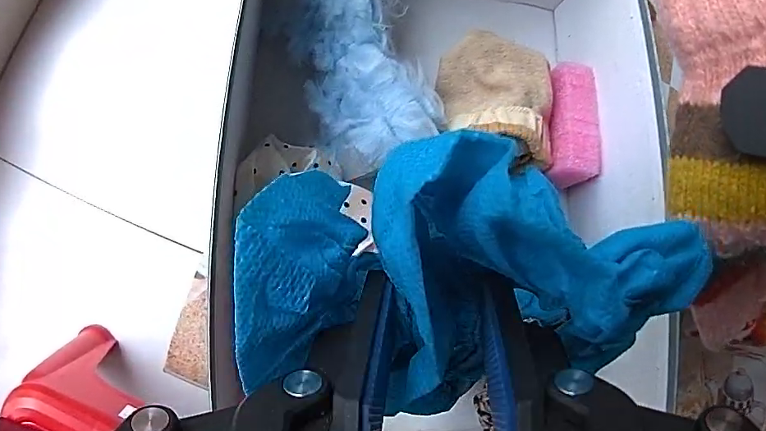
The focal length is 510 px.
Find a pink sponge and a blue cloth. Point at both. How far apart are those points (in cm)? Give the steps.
Pink sponge: pixel (572, 128), depth ≈ 27.8 cm
Blue cloth: pixel (458, 213), depth ≈ 9.8 cm
Difference in the image plane ≈ 7.9 cm
Depth difference = 27.8 - 9.8 = 18.0 cm
Distance = √(difference in the image plane² + depth difference²) = √(7.9² + 18.0²) = 19.7 cm
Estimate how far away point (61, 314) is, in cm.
64.7
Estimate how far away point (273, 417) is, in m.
0.07
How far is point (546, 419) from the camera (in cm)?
7.4
